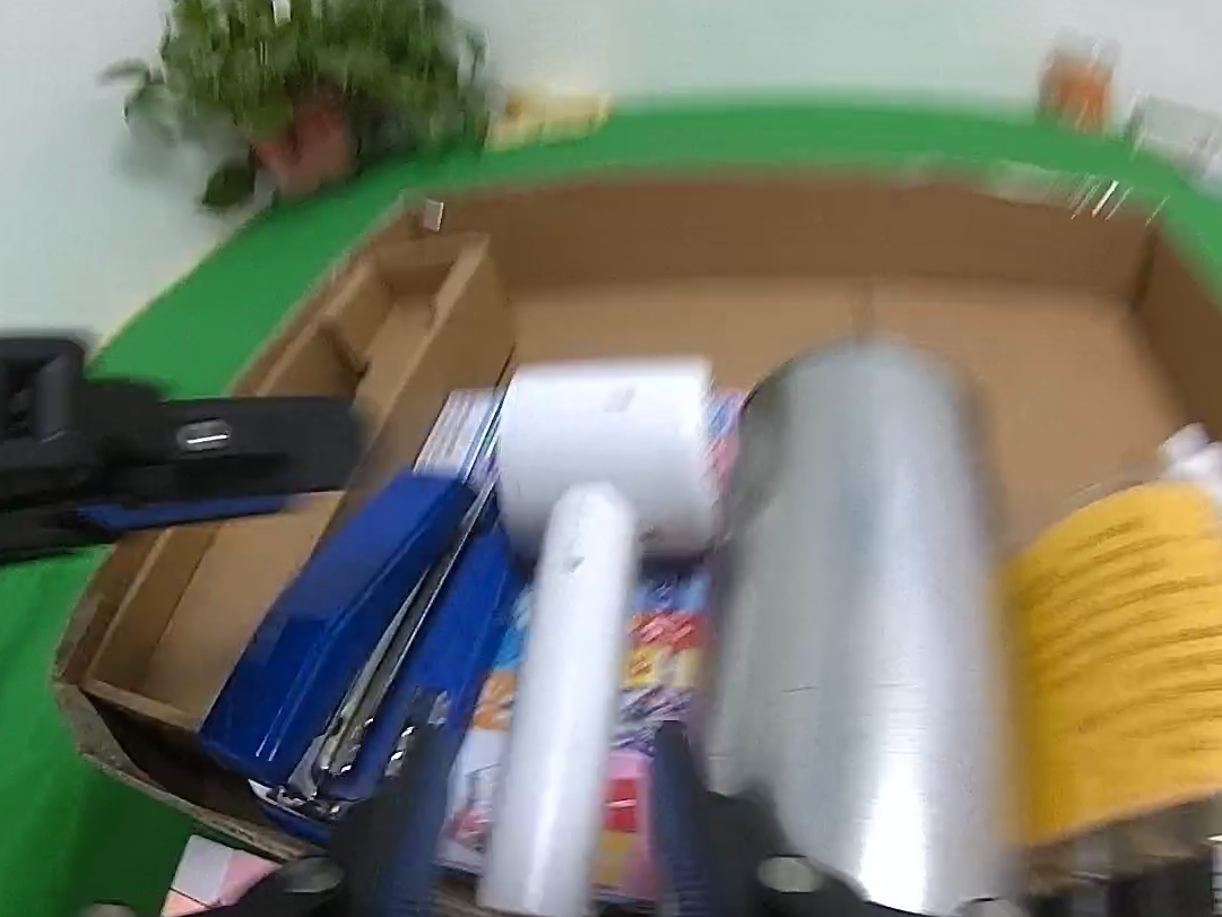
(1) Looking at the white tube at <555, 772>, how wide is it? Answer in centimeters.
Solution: 2 centimeters
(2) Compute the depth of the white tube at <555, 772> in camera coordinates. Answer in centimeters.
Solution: About 15 centimeters from the camera.
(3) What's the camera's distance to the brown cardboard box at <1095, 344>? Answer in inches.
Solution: Approximately 10 inches.
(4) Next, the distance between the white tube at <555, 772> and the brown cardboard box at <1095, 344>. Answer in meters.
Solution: Somewhere around 0.34 meters.
